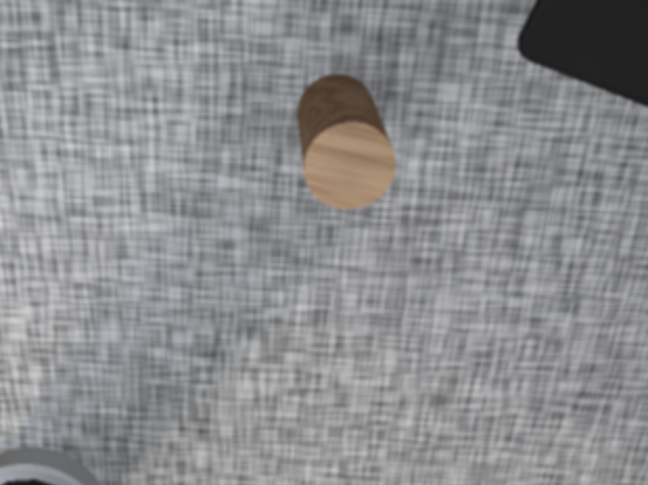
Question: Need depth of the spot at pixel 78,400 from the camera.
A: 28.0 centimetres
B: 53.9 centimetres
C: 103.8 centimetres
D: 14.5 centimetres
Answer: B

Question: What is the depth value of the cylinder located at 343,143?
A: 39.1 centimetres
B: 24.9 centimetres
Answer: A

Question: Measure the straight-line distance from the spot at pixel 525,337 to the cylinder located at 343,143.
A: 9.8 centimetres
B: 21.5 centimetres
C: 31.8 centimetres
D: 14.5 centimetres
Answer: B

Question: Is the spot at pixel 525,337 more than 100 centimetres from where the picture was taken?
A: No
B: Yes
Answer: A

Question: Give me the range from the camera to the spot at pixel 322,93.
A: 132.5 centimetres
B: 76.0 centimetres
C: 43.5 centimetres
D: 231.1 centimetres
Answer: C

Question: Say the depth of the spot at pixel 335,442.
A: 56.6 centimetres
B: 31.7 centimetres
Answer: A

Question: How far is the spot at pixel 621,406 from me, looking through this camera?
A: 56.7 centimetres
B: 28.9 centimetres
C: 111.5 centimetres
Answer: A

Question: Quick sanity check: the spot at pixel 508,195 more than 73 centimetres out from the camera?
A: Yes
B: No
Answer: B

